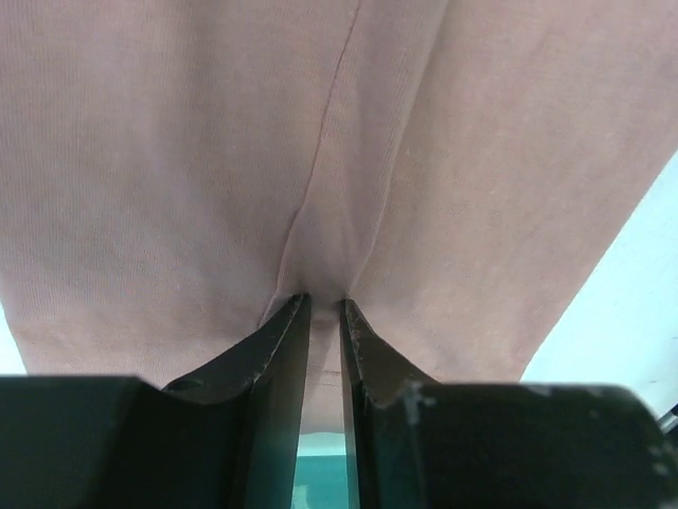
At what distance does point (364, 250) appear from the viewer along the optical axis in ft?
0.46

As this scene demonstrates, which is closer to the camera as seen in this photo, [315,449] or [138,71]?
[138,71]

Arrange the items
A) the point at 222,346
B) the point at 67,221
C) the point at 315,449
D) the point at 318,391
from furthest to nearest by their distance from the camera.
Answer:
the point at 315,449 → the point at 318,391 → the point at 222,346 → the point at 67,221

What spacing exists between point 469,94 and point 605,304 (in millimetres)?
120

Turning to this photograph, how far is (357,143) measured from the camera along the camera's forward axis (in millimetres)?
118

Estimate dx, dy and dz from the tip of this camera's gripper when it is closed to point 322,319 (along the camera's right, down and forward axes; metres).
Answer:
(0.000, 0.006, 0.009)

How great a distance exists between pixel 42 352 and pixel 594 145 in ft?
0.67

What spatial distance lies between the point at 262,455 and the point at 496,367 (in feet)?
0.49

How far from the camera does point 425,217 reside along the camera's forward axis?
0.449 feet

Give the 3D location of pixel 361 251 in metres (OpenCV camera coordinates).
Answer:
(0.008, -0.003, 0.141)

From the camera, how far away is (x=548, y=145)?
4.97 inches

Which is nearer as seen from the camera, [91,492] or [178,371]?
[91,492]

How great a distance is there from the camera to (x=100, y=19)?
3.68 inches

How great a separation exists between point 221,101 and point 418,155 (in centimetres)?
5.7

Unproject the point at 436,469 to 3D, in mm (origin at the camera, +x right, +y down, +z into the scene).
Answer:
(7, 15, 29)

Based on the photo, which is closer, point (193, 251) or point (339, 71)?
point (339, 71)

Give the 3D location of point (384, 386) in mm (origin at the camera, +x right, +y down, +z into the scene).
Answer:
(8, 22, 73)

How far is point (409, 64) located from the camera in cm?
10.6

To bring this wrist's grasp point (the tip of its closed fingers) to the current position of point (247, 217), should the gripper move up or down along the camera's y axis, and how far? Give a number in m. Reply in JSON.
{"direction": "up", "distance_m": 0.030}

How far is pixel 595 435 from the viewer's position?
1.20 inches

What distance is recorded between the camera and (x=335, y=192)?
126mm

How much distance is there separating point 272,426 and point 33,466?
0.184ft

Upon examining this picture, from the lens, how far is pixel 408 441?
0.102 ft

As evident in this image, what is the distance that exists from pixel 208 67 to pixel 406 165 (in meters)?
0.06

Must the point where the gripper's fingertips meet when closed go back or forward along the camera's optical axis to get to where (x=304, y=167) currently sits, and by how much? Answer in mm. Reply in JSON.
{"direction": "back", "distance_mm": 28}

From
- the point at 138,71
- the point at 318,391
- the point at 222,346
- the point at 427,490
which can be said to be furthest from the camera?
the point at 318,391

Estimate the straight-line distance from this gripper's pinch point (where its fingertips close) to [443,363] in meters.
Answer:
0.07
